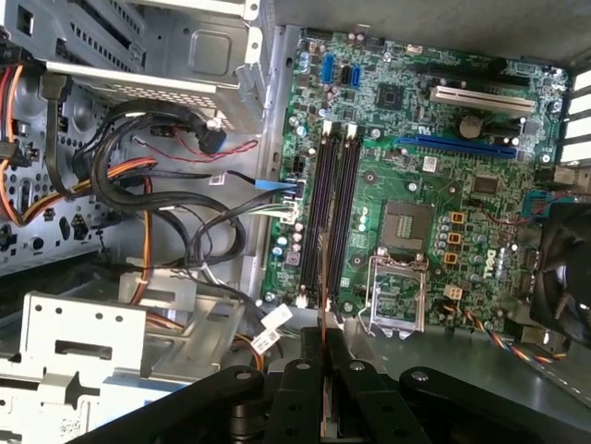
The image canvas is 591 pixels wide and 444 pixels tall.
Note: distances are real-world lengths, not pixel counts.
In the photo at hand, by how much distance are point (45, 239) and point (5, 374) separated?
0.097 meters

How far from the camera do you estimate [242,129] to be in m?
0.305

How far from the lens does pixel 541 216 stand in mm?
307

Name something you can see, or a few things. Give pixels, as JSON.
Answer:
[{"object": "ram", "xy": [322, 304]}]

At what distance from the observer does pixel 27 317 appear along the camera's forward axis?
18.0 centimetres

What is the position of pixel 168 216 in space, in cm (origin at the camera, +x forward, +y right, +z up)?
(30.0, -10.5, 0.7)

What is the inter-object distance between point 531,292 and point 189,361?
305mm

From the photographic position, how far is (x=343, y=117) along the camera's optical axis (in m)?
0.319

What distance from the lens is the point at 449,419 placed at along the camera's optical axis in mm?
96

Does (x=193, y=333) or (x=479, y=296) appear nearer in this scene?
(x=193, y=333)

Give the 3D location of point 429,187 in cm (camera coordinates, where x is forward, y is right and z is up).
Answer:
(32.7, 12.0, 3.5)

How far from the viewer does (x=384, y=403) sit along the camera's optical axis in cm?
9.0

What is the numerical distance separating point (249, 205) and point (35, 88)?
14.6cm

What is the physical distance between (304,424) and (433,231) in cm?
28.0

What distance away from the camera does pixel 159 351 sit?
21.2 centimetres

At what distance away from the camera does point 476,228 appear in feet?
1.086

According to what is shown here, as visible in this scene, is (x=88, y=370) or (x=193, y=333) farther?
(x=193, y=333)
